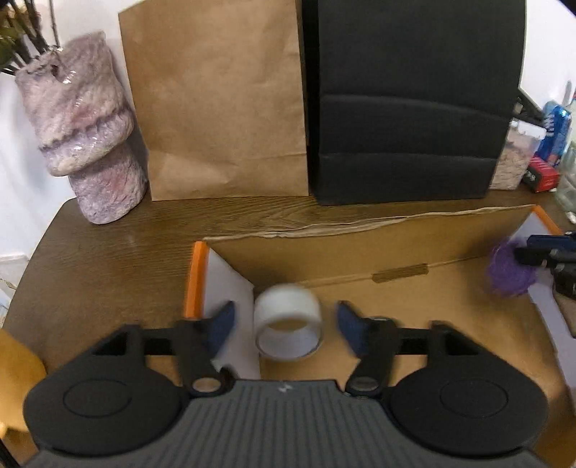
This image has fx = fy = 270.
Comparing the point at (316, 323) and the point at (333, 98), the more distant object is the point at (333, 98).
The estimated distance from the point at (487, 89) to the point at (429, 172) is thirteen centimetres.
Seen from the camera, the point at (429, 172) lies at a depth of twenty-nine centimetres.
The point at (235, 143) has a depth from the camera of twenty-eight centimetres.
